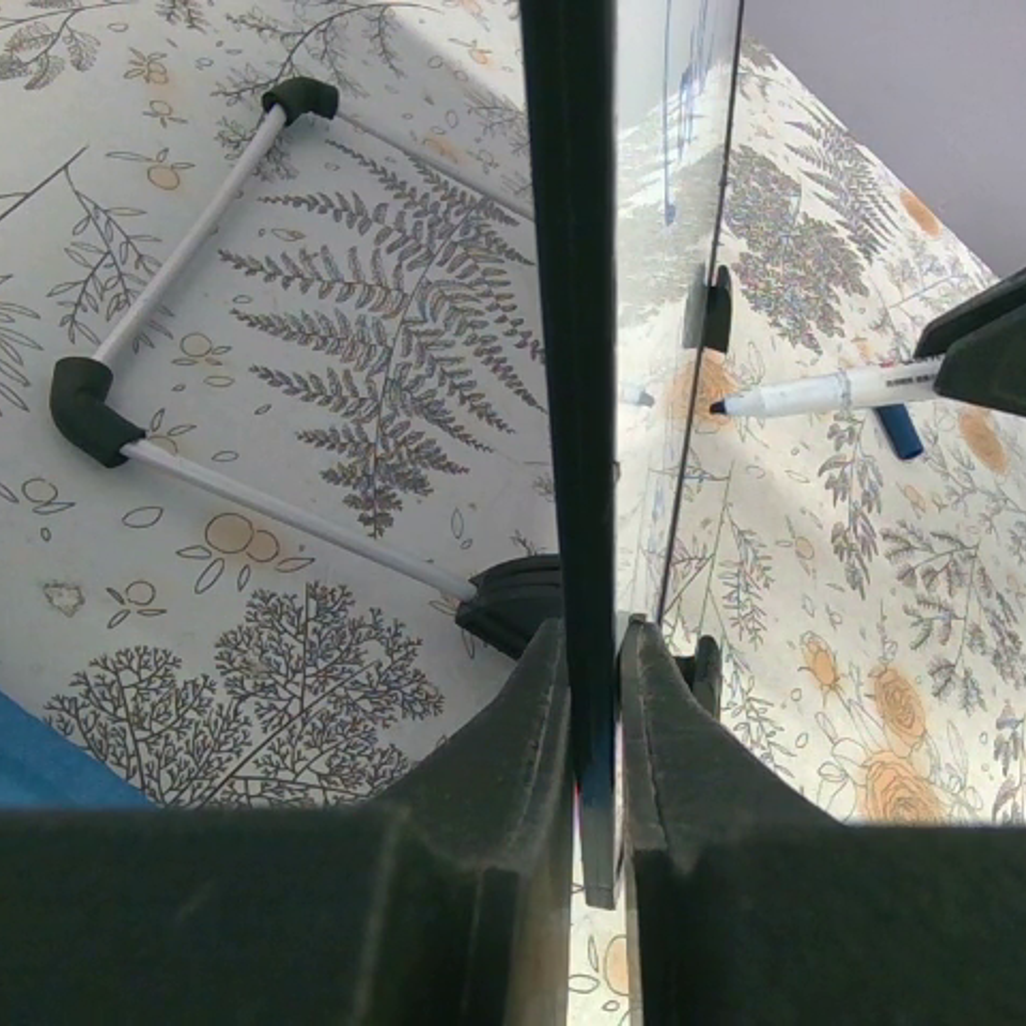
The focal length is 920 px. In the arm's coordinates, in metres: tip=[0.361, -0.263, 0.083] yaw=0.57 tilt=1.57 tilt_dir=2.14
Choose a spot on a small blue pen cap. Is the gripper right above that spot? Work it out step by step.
Small blue pen cap: at (900, 437)
Going straight down, the gripper lands at: (399, 800)
Gap right in the image ≈ 0.213 m
Gap up in the image ≈ 0.227 m
Image right, in the arm's axes = (cos(yaw), sin(yaw)) = (cos(0.57), sin(0.57)) = (0.842, 0.540)
Image up, in the arm's axes = (-sin(yaw), cos(yaw)) = (-0.540, 0.842)
Move = gap right × image right + gap up × image up = 0.213 × (0.842, 0.540) + 0.227 × (-0.540, 0.842) = (0.057, 0.306) m
Target = tip + move = (0.361, -0.263) + (0.057, 0.306) = (0.418, 0.043) m
Distance to move = √(0.057² + 0.306²) = 0.311 m
Lined up (within 0.02 m)? 0.311 ≥ 0.02, so no
